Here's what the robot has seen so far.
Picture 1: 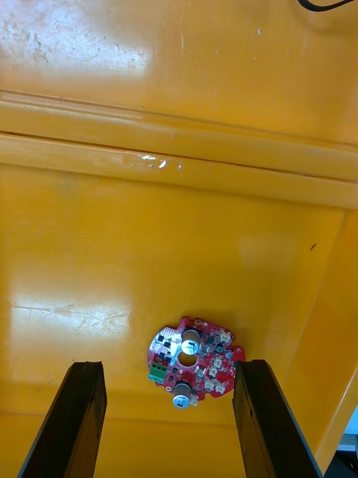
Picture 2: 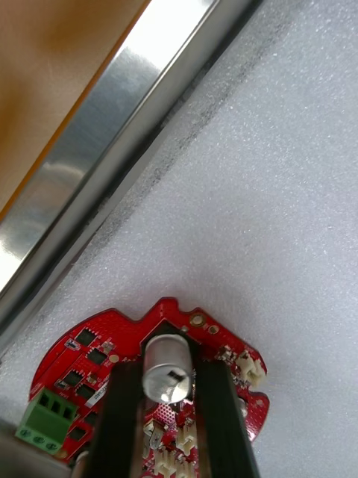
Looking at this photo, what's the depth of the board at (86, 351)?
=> 4.2 in.
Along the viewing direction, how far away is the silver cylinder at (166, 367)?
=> 3.5 in.
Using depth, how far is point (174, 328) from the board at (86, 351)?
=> 1.3 in.
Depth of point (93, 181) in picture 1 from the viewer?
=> 8.7 in.
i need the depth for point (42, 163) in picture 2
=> 2.8 in.
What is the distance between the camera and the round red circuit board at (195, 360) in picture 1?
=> 10.7 in.
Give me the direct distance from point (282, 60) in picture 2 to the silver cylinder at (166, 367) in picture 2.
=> 3.9 in.
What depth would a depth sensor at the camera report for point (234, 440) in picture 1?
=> 12.1 in.
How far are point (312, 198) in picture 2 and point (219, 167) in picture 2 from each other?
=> 1.3 in.
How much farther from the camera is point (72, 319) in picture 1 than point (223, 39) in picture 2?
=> 7.1 in.
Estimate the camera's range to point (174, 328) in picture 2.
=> 4.2 in.
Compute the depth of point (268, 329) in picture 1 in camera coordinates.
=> 10.9 in.
